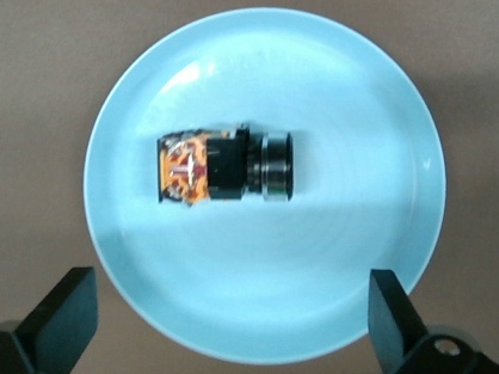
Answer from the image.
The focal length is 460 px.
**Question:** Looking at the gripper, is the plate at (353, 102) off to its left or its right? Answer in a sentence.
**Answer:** Horizontally, the plate at (353, 102) is offset from the gripper to the right.

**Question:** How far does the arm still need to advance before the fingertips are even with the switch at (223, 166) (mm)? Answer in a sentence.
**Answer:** In the gripper's forward direction, the gap from the tips to the switch at (223, 166) measures 65 millimeters.

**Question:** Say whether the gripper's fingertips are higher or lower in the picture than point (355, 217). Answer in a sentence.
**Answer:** The gripper's fingertips are lower in the picture.

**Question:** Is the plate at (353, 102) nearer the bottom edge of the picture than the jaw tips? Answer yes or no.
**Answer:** No.

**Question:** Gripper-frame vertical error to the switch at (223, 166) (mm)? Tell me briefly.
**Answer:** Move 34 millimeters up.

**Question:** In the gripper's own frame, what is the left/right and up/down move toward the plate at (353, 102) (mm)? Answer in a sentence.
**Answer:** It's 59 millimeters right and 64 millimeters up in the gripper's frame.

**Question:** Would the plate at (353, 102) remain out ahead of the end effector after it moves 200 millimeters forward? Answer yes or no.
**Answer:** No

